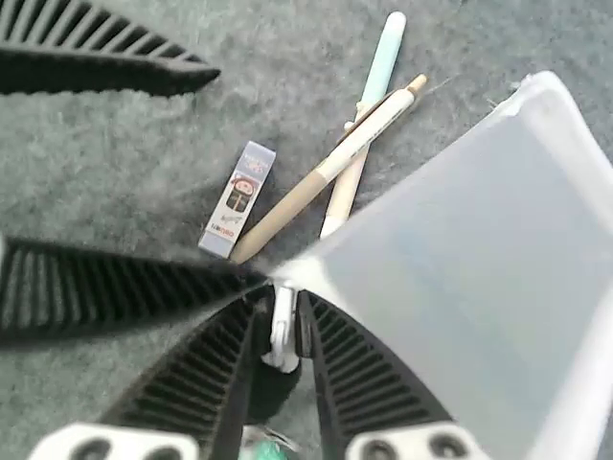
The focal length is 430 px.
the small eraser aperture needed = 16 mm.
range the beige pen at (384, 112) to the small eraser at (226, 222) = 107 mm.
depth at the light blue pen at (346, 186) = 236 mm.
lens-to-beige pen at (384, 112) distance = 241 mm.
camera depth of the small eraser = 215 mm.
